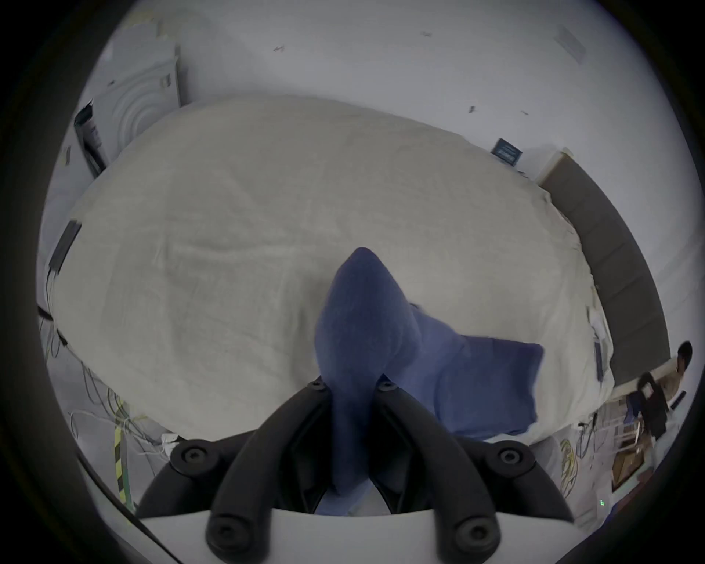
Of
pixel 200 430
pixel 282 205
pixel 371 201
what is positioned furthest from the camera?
pixel 371 201

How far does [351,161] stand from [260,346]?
41.7 cm

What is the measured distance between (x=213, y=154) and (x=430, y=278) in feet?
1.83

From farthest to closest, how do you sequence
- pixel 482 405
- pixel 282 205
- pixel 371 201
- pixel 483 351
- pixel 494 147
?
pixel 494 147 → pixel 371 201 → pixel 282 205 → pixel 483 351 → pixel 482 405

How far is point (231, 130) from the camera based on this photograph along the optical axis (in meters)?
0.43

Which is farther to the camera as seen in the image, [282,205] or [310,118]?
[310,118]

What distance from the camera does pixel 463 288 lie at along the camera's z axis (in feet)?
1.05

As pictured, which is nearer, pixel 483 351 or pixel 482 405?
pixel 482 405

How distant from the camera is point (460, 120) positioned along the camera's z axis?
0.74 m

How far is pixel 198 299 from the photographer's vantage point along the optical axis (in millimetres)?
225

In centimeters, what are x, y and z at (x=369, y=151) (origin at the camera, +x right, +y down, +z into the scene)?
(4.1, -33.3, 46.1)

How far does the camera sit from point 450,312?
0.965 feet

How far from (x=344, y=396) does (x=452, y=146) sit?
933 millimetres

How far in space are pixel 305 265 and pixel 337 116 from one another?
0.65 metres

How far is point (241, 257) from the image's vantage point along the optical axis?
0.27 meters

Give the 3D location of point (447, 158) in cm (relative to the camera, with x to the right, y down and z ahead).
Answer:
(31.2, -41.3, 56.6)

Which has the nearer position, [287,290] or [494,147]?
[287,290]

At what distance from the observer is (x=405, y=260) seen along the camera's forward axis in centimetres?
31.8

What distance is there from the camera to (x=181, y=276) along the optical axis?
0.23 metres

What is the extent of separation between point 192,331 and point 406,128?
892mm

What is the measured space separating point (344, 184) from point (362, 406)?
0.38m

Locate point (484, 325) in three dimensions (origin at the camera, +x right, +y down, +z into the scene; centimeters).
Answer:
(21.8, 7.1, 29.6)

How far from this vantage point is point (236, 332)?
0.22 m
